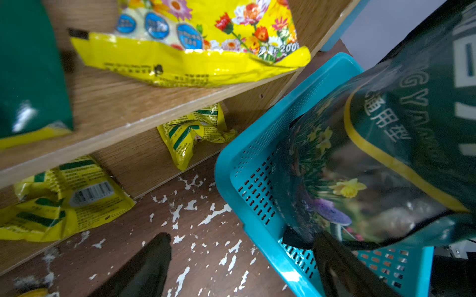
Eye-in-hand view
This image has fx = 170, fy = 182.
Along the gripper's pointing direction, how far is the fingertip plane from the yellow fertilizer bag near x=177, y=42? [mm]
24 mm.
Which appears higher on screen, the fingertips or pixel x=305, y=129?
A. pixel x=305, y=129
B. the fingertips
A
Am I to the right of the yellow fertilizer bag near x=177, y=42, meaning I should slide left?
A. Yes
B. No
A
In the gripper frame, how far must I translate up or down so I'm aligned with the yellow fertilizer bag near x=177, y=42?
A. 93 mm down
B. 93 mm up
B
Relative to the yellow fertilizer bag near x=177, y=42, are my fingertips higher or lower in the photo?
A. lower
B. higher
A
